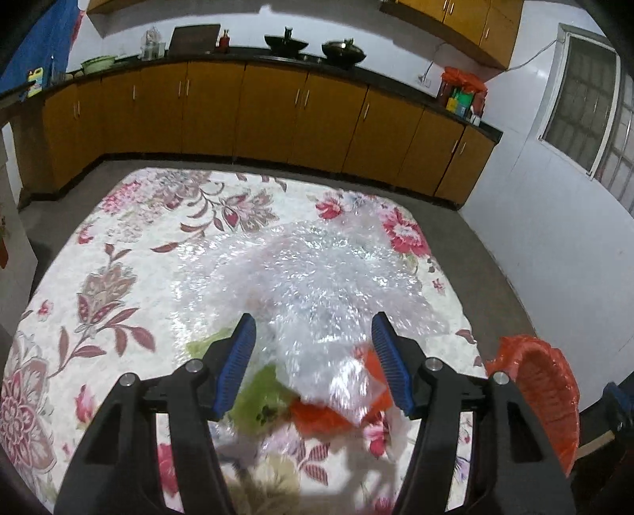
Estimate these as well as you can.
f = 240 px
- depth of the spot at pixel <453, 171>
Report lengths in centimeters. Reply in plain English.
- Relative to the camera, the spot at pixel <453, 171> sits at a depth of 162.2 cm.
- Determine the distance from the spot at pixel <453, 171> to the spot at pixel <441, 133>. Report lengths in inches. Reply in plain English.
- The spot at pixel <453, 171> and the spot at pixel <441, 133> are 13.9 in apart.
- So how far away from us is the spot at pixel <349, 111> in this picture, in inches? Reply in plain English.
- The camera sees the spot at pixel <349, 111> at a depth of 51.8 in.
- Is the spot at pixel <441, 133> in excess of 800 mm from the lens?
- yes
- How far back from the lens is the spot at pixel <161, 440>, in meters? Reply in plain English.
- Measured from the camera, the spot at pixel <161, 440> is 0.112 m away.
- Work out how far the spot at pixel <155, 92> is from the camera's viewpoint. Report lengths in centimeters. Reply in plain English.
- From the viewpoint of this photo, the spot at pixel <155, 92> is 103.5 cm away.
